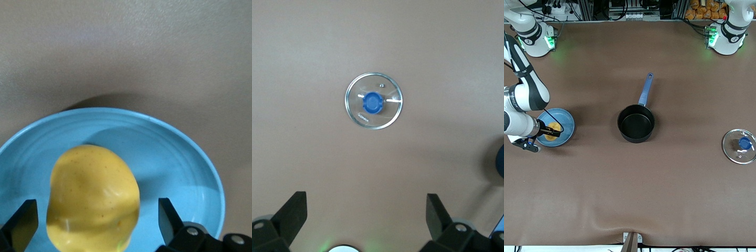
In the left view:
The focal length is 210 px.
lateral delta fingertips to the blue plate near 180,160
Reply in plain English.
Just about 66 mm to the right.

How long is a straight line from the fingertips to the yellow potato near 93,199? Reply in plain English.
37 mm, roughly.

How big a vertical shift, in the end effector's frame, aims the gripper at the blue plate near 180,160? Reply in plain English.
You need 34 mm up.

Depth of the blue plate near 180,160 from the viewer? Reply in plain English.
I'd say 165 mm.

